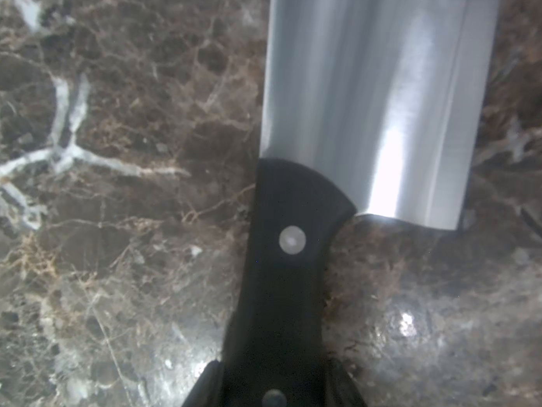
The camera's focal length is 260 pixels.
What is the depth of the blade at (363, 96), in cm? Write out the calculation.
Real size ≈ 6.7 cm
Edge pixels: (265, 89), (481, 106)
Size in pixels = √((481 − 265)² + (106 − 89)²) = 217 px
Distance = focal length × real size ÷ size in pixels = 260 × 6.7 ÷ 217 = 8.0 cm
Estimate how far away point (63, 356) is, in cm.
10.3
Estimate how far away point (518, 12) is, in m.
0.078
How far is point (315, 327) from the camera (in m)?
0.081
